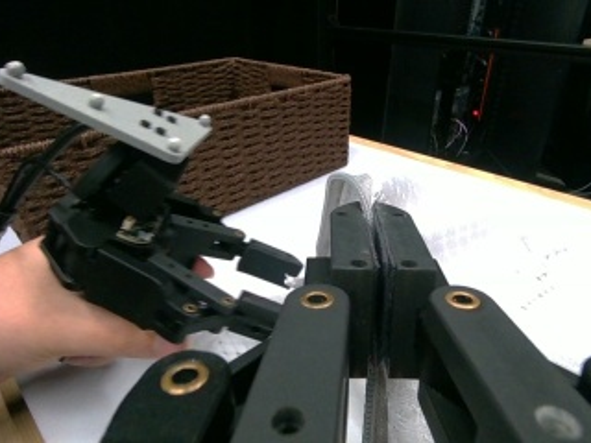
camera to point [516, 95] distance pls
150.8 cm

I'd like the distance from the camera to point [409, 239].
8.9 cm

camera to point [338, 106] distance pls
50.4 cm

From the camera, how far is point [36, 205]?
34.2 cm

